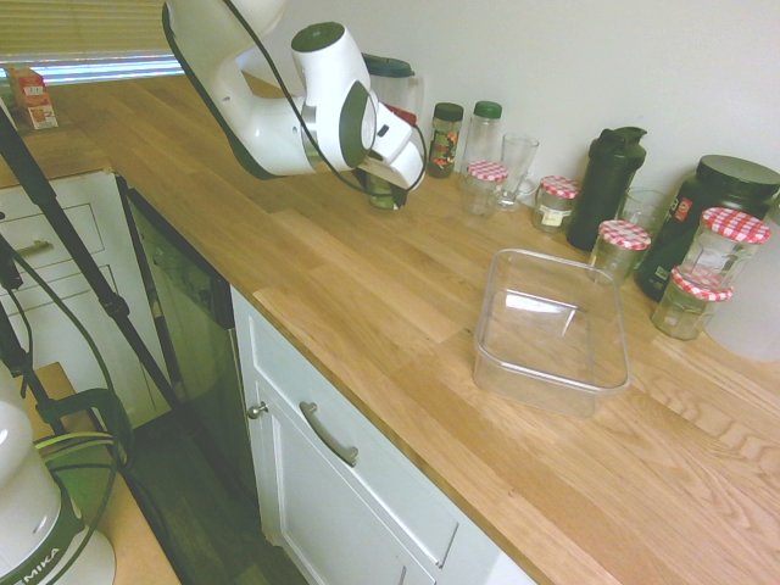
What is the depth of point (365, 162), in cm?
77.9
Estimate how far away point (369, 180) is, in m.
0.892
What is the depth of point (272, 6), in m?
0.408
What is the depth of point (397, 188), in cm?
81.6
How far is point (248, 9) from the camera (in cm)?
39.5
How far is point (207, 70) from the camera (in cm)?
48.5
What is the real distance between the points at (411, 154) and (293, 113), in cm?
20.0
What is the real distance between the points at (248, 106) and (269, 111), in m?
0.028
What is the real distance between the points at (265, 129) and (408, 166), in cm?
22.4
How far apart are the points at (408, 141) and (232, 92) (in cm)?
27.2
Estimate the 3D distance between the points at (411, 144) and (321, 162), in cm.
17.6
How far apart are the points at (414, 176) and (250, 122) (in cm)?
26.2
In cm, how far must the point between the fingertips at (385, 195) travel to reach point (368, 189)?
3.5
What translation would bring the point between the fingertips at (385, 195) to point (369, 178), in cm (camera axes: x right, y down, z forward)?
-2.9, -3.0, -1.0
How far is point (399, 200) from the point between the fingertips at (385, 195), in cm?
5.3
